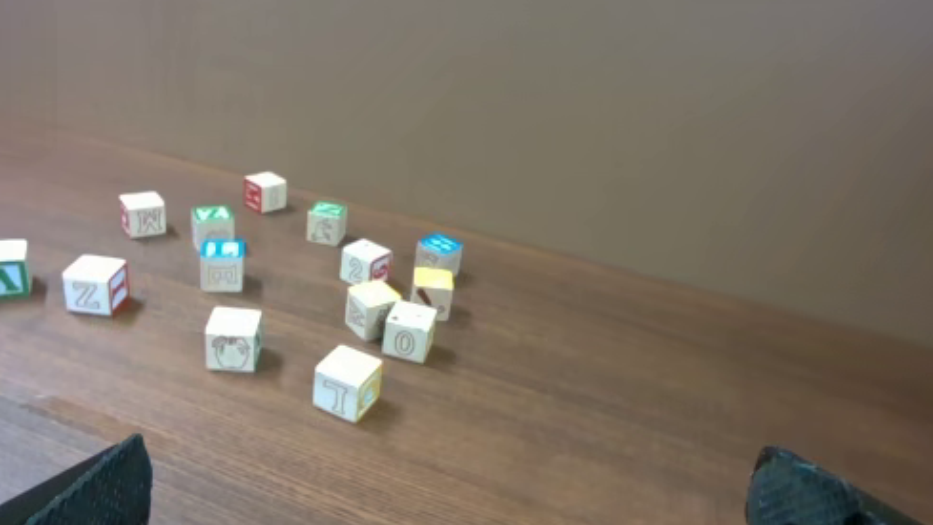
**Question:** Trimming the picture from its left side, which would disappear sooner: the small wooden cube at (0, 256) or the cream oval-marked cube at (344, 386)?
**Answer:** the small wooden cube

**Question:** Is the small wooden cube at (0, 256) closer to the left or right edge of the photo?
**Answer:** left

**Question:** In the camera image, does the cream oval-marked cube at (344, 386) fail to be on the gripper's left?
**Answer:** no

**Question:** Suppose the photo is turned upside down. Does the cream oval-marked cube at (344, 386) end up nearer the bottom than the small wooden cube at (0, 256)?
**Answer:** no

